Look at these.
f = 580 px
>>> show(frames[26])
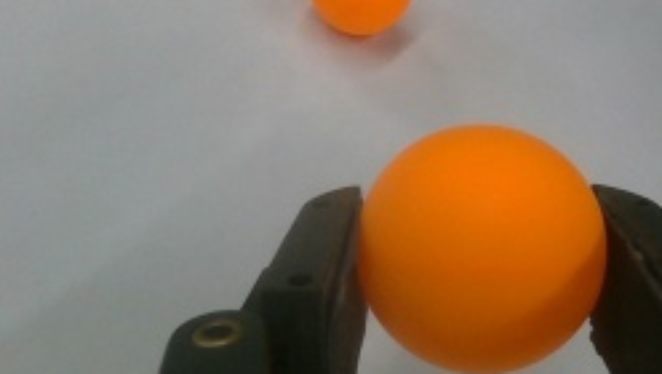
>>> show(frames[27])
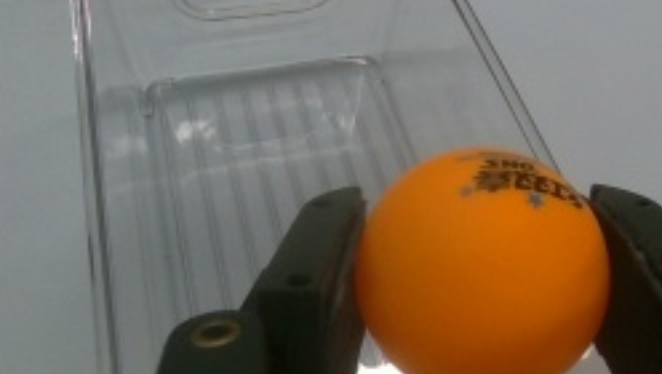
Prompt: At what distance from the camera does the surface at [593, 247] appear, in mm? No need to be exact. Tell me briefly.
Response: Estimated at 71 millimetres.

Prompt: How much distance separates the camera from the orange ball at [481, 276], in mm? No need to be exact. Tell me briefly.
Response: 65 millimetres.

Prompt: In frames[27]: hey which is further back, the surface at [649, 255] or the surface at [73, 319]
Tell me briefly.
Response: The surface at [73, 319], by depth.

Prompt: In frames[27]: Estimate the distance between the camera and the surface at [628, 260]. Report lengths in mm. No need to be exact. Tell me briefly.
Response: About 72 millimetres.

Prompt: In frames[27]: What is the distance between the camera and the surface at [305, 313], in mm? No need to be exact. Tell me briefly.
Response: Close to 72 millimetres.

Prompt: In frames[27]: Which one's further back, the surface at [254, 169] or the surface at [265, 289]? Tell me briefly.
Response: It would be the surface at [254, 169].

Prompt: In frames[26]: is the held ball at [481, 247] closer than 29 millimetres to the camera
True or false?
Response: false

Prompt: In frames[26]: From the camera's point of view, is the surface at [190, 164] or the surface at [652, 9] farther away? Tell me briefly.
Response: The more distant is the surface at [652, 9].

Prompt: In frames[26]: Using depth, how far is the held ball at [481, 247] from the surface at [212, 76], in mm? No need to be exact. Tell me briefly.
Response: It comes to 161 millimetres.

